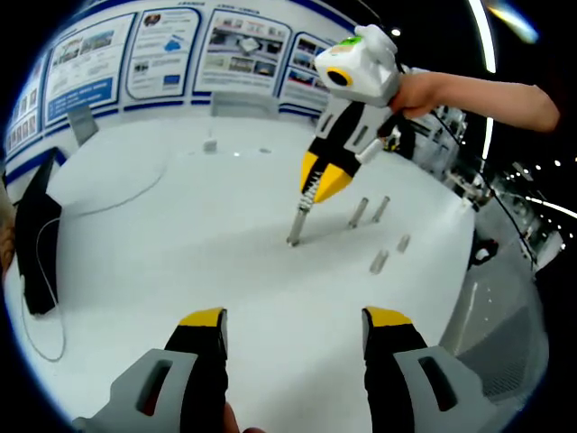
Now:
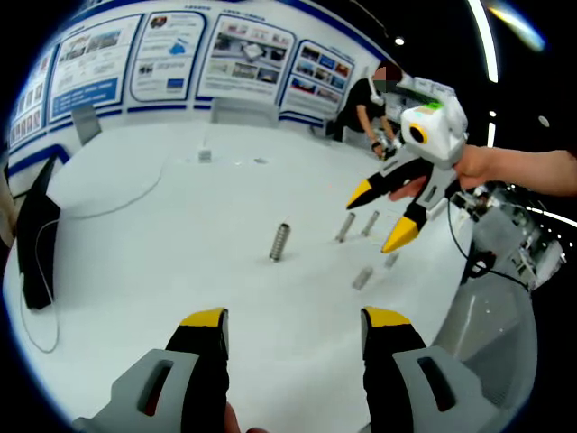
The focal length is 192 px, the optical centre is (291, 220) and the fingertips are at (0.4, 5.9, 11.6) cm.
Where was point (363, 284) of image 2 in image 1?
[380, 267]
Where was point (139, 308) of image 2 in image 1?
[143, 308]
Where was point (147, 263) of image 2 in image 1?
[153, 258]
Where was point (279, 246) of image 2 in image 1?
[297, 230]
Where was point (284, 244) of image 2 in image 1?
[301, 228]
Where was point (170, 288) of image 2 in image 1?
[177, 283]
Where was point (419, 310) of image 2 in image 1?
[430, 295]
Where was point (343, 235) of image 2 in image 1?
[357, 221]
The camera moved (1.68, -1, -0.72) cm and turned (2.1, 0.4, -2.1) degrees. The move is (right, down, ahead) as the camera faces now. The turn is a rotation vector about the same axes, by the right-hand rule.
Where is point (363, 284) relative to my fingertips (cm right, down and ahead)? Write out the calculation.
Same point in image 1: (380, 267)
Lens distortion: too large to triangulate
Depth by eye: about 25.3 cm
Right of the camera: about 10.4 cm
Down from the camera: about 9.3 cm
Offset = (right, down, depth) - fingertips = (10.4, 9.3, 25.3) - (0.4, 5.9, 11.6) = (10.0, 3.4, 13.7) cm
Would the fingertips close on that exact spot? no
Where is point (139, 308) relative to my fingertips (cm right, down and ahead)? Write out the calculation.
Same point in image 1: (143, 308)
Lens distortion: too large to triangulate
Depth by eye: about 13.7 cm
Right of the camera: about -16.0 cm
Down from the camera: about 9.3 cm
Offset = (right, down, depth) - fingertips = (-16.0, 9.3, 13.7) - (0.4, 5.9, 11.6) = (-16.4, 3.4, 2.1) cm
Would the fingertips close on that exact spot? no
